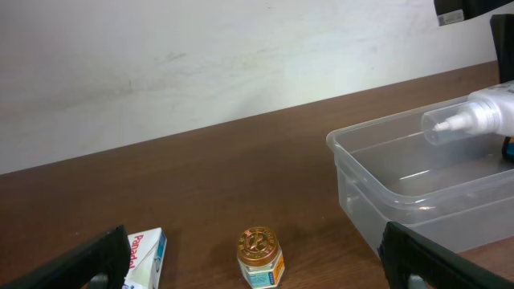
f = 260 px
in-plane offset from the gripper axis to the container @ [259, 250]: 0.2 cm right, 11.8 cm down
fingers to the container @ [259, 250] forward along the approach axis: 10.0 cm
